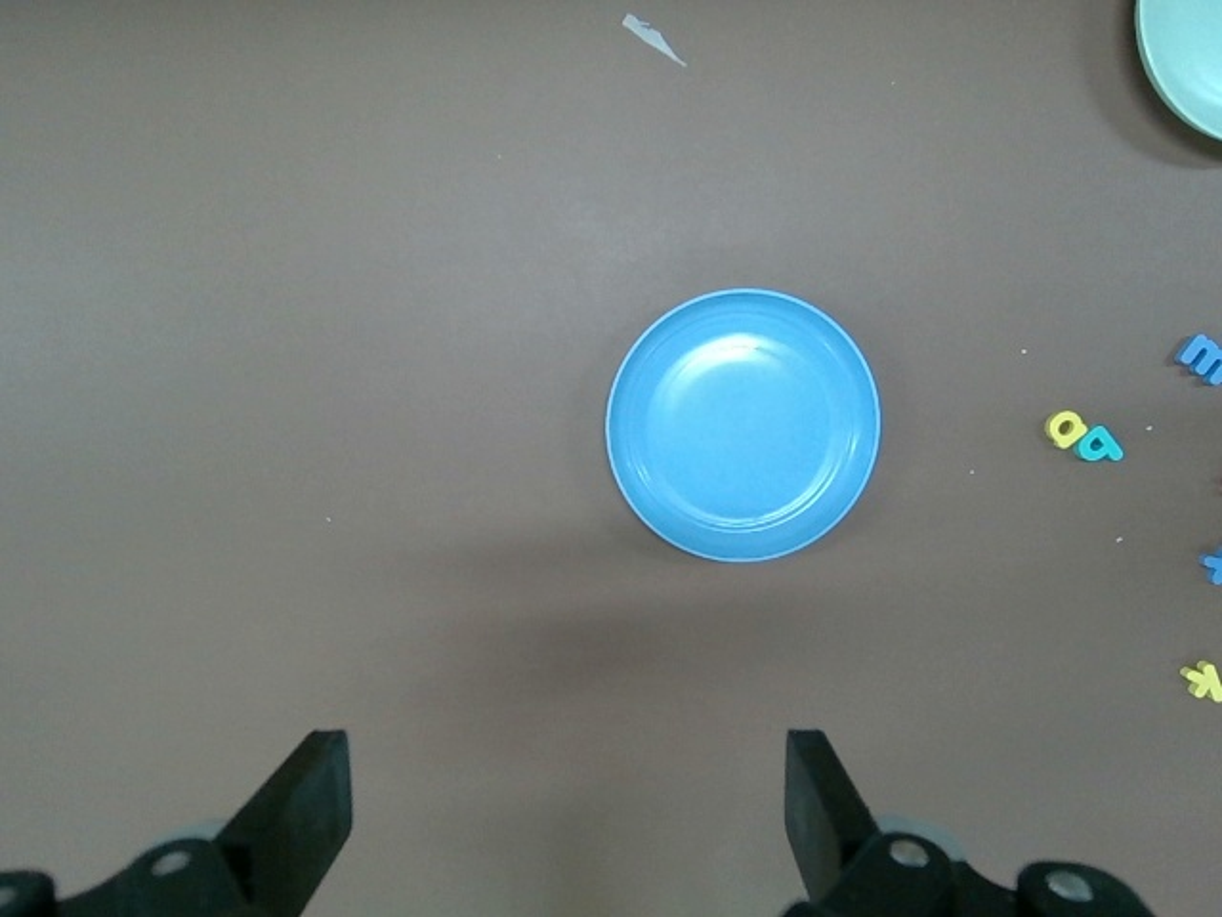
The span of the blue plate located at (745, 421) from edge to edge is 19.5 centimetres.
